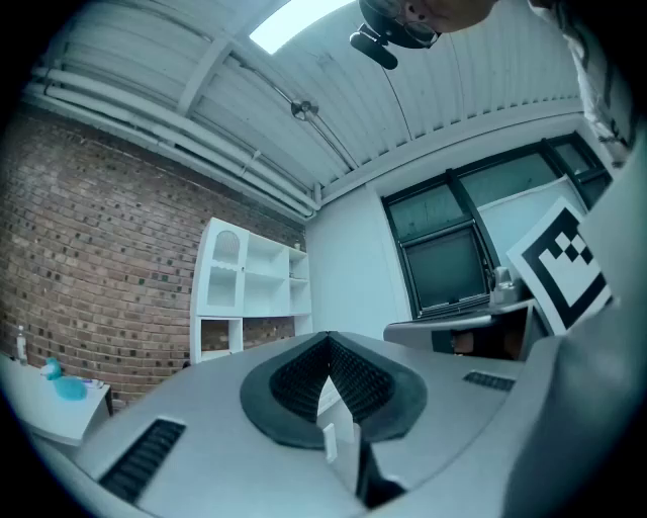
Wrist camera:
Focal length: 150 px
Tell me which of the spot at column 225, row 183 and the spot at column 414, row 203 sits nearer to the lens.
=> The spot at column 225, row 183
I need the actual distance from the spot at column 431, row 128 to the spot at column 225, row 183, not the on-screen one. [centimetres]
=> Approx. 237 cm
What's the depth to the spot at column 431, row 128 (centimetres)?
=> Approx. 123 cm
